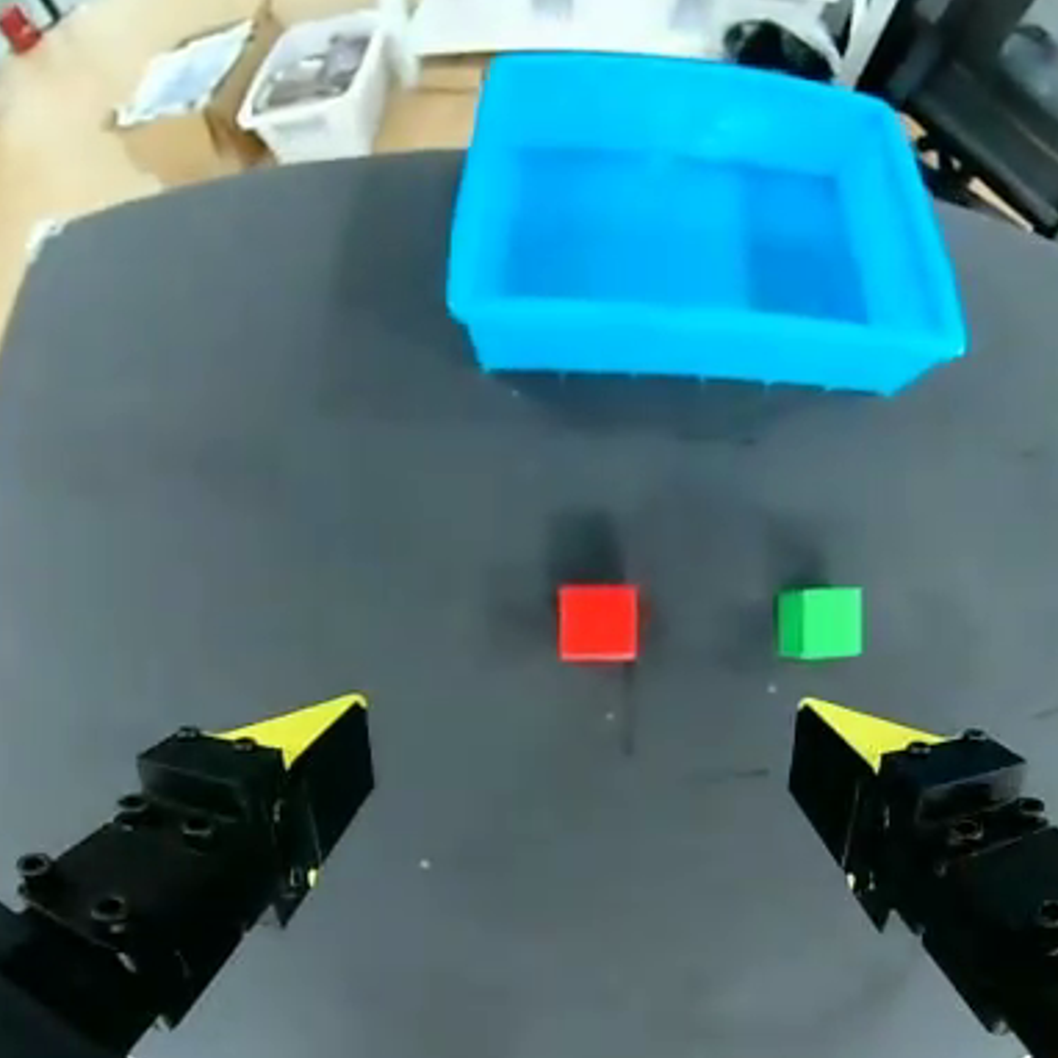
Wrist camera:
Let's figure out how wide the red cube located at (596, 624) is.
about 1.3 in
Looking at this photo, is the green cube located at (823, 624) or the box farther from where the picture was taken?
the box
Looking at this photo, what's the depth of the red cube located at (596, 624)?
about 9.1 in
